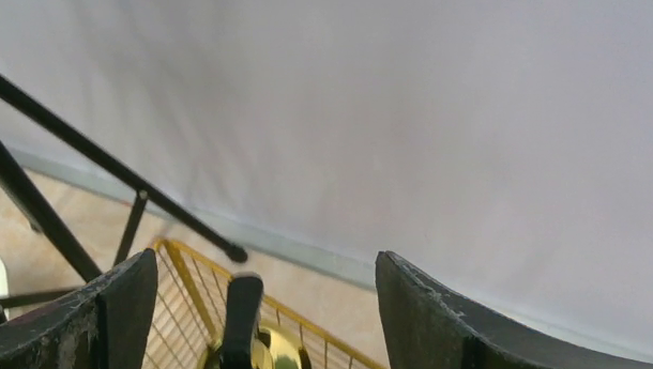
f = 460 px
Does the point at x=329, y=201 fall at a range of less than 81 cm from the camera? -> yes
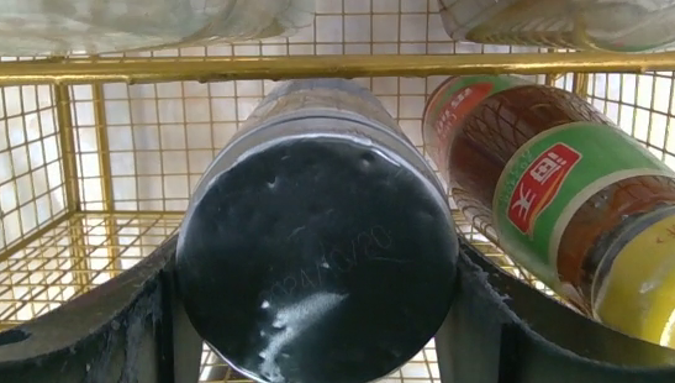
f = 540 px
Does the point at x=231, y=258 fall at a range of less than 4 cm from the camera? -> no
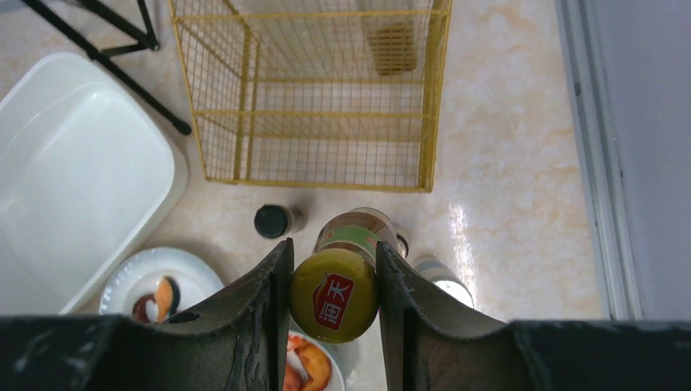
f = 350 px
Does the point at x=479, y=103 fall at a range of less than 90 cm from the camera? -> yes
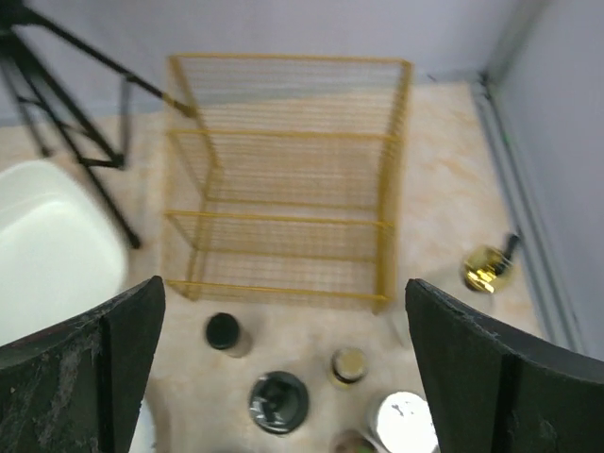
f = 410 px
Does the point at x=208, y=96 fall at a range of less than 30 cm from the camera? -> no
